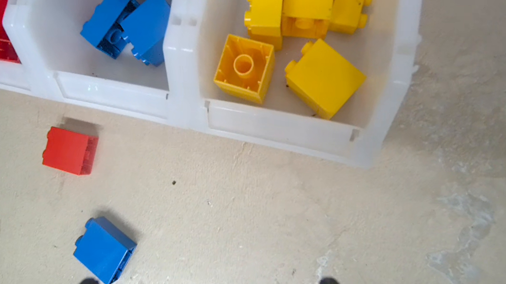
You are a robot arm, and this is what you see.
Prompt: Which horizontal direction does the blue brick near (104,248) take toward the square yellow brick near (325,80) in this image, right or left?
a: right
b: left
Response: a: right

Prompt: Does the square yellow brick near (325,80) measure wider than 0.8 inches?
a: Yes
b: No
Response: a: Yes

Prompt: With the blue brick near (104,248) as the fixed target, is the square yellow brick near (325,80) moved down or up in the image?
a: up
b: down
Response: b: down

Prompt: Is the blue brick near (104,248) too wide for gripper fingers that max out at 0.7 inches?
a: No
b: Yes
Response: b: Yes

